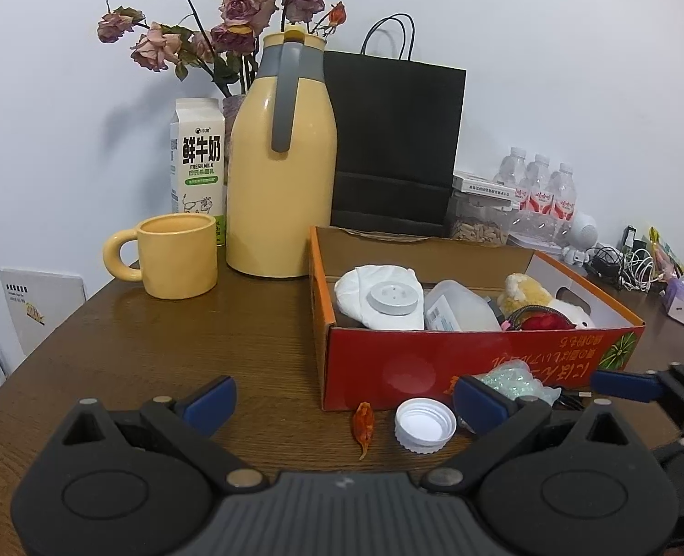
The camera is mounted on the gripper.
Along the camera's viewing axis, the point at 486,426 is 4.1 inches out.
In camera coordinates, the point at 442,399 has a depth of 9.1 inches.
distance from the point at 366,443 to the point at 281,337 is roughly 5.5 inches
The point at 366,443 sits 7.7 inches from the camera.
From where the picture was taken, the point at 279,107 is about 12.4 inches away.
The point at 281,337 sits 12.0 inches from the camera.
